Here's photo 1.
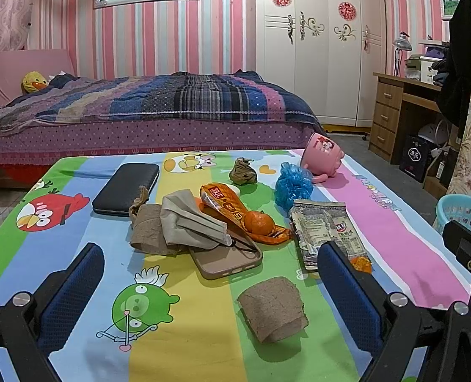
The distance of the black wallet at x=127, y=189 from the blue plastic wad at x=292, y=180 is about 10.5 inches.
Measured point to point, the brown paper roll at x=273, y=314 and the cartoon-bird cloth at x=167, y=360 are 3.9 inches apart.
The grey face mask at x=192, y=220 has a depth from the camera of 11.6 inches.
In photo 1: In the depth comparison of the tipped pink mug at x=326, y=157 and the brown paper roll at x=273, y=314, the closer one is the brown paper roll.
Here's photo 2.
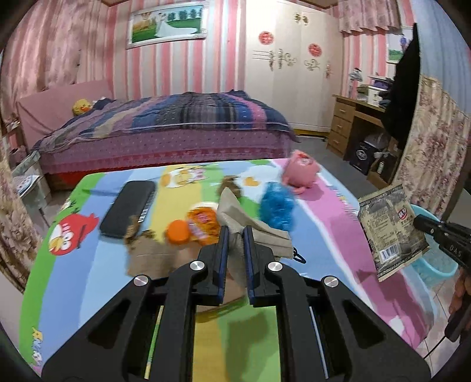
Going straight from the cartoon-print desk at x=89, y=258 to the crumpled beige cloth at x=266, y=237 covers 11.0 inches.
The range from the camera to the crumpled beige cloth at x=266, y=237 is 5.7 inches.
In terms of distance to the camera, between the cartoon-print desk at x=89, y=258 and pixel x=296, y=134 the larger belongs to pixel x=296, y=134.
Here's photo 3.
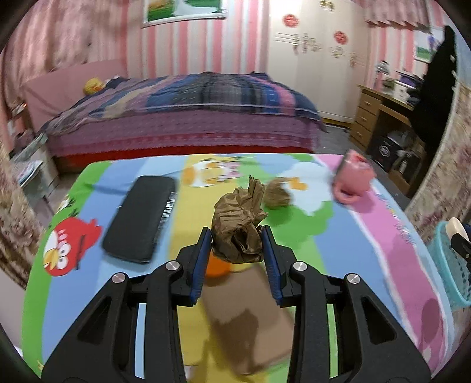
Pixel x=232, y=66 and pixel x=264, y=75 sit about 28.2 inches from each other.
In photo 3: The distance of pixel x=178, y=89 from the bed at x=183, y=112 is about 7.6 inches.
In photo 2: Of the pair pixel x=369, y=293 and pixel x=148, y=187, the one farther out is pixel x=148, y=187.
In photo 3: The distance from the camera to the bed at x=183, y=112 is 35.5 inches.
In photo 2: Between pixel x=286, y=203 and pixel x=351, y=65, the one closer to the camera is pixel x=286, y=203.
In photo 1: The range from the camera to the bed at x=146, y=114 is 44.5 inches.
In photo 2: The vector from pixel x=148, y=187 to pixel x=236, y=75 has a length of 112.9 inches.
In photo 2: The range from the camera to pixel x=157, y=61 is 87.1 inches.
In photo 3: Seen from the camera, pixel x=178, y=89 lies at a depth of 37.3 inches.
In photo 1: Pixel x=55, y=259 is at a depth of 10.5 inches.
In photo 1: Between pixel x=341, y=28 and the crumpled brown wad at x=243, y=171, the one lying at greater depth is pixel x=341, y=28.
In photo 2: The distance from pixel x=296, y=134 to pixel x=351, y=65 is 60.3 inches.
